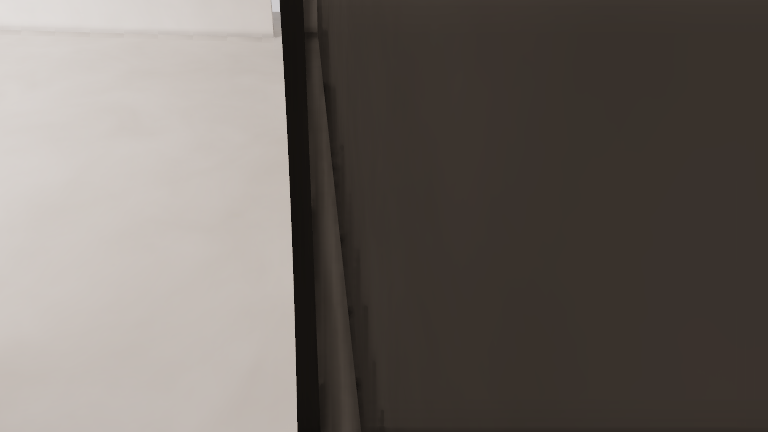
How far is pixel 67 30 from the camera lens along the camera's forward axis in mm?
2309

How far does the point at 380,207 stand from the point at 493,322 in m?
0.313

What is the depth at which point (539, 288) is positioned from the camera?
15.1 cm

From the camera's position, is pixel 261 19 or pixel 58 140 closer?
pixel 58 140

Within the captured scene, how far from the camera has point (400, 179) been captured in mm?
378

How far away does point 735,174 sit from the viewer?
8.0 cm

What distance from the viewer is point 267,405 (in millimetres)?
870

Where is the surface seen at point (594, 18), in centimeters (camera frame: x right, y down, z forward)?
(5.8, -5.5, 11.7)

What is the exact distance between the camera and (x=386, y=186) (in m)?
0.449

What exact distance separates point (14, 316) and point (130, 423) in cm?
42.9

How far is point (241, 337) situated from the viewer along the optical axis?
98.4cm

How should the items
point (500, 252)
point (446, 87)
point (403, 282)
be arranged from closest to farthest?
point (500, 252), point (446, 87), point (403, 282)

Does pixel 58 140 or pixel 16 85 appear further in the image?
pixel 16 85

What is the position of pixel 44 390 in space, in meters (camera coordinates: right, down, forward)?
(-0.689, 0.354, 0.858)

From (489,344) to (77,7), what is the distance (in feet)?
9.494

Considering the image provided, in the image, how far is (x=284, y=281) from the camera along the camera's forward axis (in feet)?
3.673

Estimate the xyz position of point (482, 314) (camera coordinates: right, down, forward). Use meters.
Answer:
(0.048, 0.048, 0.204)

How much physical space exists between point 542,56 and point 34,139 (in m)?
1.913

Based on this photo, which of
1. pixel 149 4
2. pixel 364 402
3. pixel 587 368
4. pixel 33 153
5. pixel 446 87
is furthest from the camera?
pixel 149 4

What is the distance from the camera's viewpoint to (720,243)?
0.083m

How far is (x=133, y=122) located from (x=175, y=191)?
20.38 inches

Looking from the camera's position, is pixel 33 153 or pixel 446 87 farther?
pixel 33 153

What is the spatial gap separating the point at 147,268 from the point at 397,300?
94.9 centimetres
